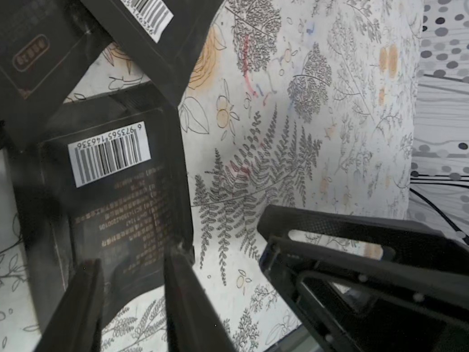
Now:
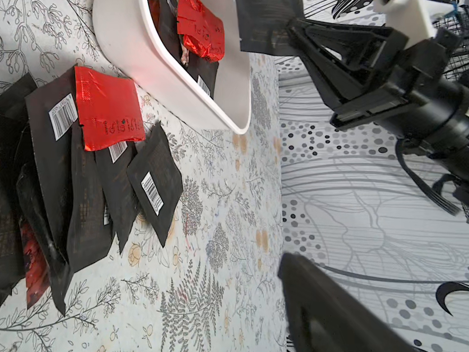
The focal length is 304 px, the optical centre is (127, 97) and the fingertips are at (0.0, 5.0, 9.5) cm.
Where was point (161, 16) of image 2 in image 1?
out of view
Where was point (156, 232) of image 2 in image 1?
[151, 78]
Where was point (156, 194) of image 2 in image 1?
out of view
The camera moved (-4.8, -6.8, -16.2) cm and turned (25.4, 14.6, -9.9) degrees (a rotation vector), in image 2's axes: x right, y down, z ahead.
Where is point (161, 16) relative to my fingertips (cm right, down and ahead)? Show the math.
In image 1: out of view, so can't triangulate
Estimated depth ≈ 30.1 cm
Right of the camera ≈ 3.3 cm
Down from the camera ≈ -7.5 cm
From the fingertips = (right, down, depth) - fingertips = (3.3, -7.5, 30.1) - (0.0, 5.0, 9.5) = (3.3, -12.5, 20.6) cm
Between the fingers? no
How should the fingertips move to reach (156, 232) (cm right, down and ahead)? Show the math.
In image 1: (151, 78)
Lens distortion: small
Without the rotation = (151, 78) rotated by (-25.4, -14.6, 9.9) degrees = (61, 217)
Disparity in x = 61 - 156 = -95 px
Pixels from centre = 61 - 127 = -66 px
Depth = (focal length × move right - pixels from centre × move ahead) / disparity = (304 × (-4.8) - (-66) × (-16.2)) / (-95) = (-1459.2 - 1069.2) / (-95) = -2528.4 / (-95) = 26.6 cm
Right of the camera ≈ 2.5 cm
Down from the camera ≈ 11.1 cm
From the fingertips = (right, down, depth) - fingertips = (2.5, 11.1, 26.6) - (0.0, 5.0, 9.5) = (2.5, 6.1, 17.1) cm
Between the fingers? no
